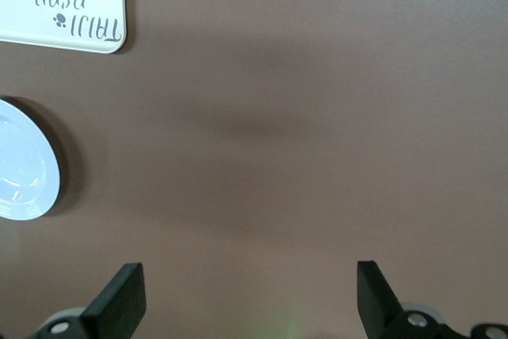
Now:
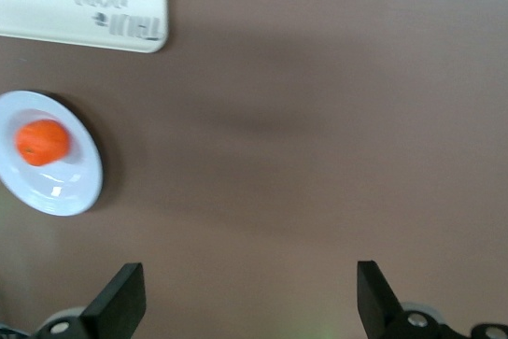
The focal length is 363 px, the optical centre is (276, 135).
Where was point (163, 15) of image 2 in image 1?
[122, 16]
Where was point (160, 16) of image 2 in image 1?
[118, 17]
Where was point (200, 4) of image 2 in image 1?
[157, 5]
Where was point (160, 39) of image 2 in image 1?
[118, 40]
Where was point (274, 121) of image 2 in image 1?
[233, 121]
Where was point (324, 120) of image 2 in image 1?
[281, 119]
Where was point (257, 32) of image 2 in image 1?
[214, 33]
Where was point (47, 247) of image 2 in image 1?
[5, 255]
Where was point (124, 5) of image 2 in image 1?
[81, 6]
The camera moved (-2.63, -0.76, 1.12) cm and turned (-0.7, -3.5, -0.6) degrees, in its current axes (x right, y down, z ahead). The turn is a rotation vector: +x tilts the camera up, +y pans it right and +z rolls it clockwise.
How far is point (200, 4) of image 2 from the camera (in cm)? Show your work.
In image 1: (157, 5)
Lens distortion: small
With the camera's turn undone = (157, 5) rotated by (0.7, 3.5, 0.6) degrees = (182, 1)
Shift in x = 182 − 200 = -18 px
Pixels from centre = 182 − 276 = -94 px
Depth = (focal length × move right − pixels from centre × move ahead) / shift = (363 × (-2.63) − (-94) × 1.12) / (-18) = (-954.69 − (-105.28)) / (-18) = -849.41 / (-18) = 47.2 cm
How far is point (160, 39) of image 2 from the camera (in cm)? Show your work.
In image 1: (118, 40)
Lens distortion: small
With the camera's turn undone = (118, 40) rotated by (0.7, 3.5, 0.6) degrees = (144, 36)
Shift in x = 144 − 160 = -16 px
Pixels from centre = 144 − 276 = -132 px
Depth = (focal length × move right − pixels from centre × move ahead) / shift = (363 × (-2.63) − (-132) × 1.12) / (-16) = (-954.69 − (-147.84)) / (-16) = -806.85 / (-16) = 50.4 cm
